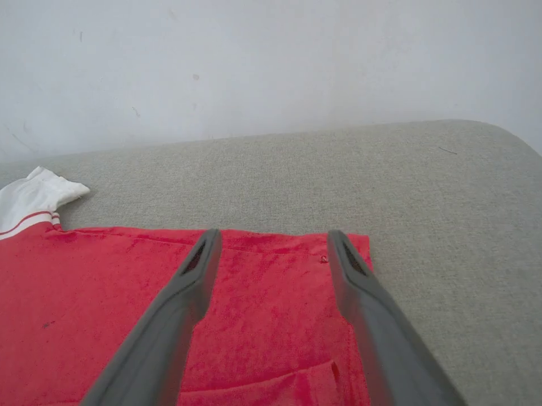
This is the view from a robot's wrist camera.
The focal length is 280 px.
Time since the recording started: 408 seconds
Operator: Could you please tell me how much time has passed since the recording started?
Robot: 408 seconds have passed since the recording started.
Operator: From this vantage point, how far off is pixel (x=478, y=371)? A rough figure will do. Reply in plain English.
Robot: 16 centimetres, roughly.
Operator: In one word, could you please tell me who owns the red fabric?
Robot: Unknown
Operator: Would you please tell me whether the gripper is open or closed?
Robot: The gripper is open.
Operator: Measure the straight-line distance from the white wall seen at (x=276, y=61) to pixel (x=12, y=318). A rough figure will do. Reply in plain English.
Robot: Around 43 centimetres.
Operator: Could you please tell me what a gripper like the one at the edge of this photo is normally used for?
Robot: It is normally used for grasping and holding objects.
Operator: I need the depth offset of pixel (x=37, y=241) relative to pixel (x=12, y=318), please. A rough figure will do. Reply in plain English.
Robot: 5 centimetres, approximately.
Operator: Estimate depth: pixel (x=503, y=287). A rough figure will do. Reply in plain English.
Robot: Depth: 19 centimetres.
